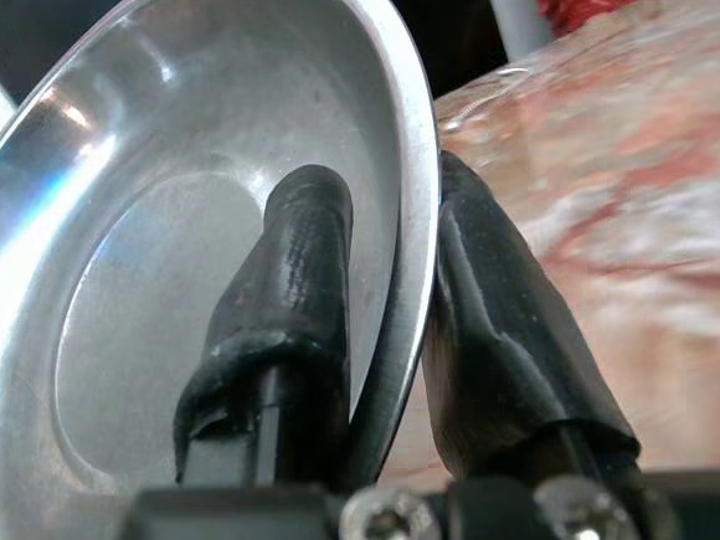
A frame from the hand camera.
So how far away from us is the point at [358, 441] in this picture in mm? Number only. Answer: 66
distance camera the point at [690, 82]
Measure in mm. Number only. Answer: 397
Find the distance between the point at [690, 82] and the point at [571, 112]. Measure in mm. Number only. Answer: 94
